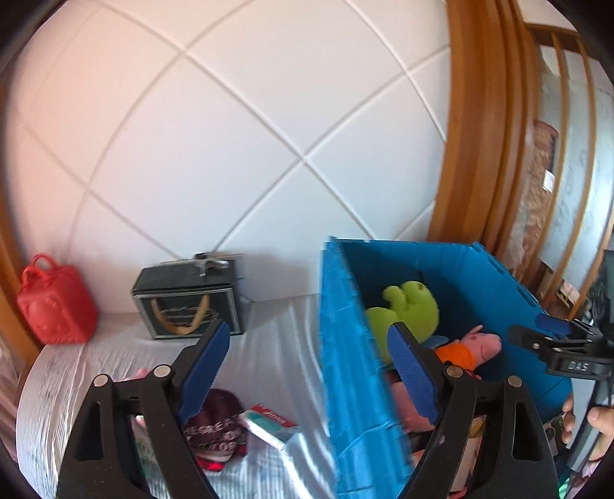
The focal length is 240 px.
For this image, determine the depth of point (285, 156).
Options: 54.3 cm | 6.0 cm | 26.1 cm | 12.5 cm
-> 54.3 cm
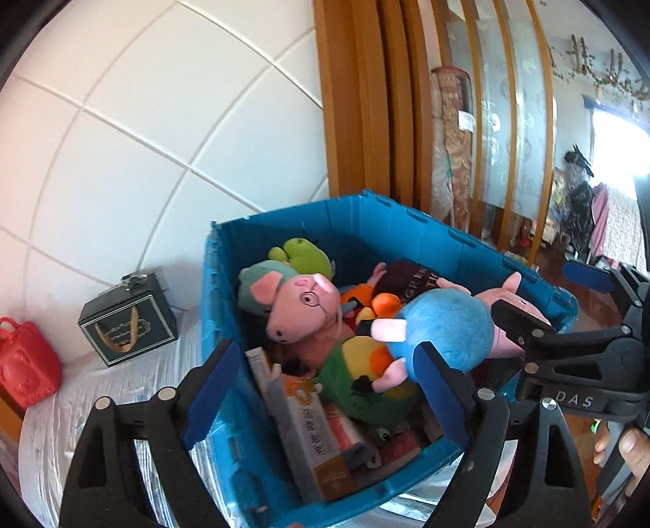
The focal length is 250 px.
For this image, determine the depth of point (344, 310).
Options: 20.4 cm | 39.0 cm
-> 39.0 cm
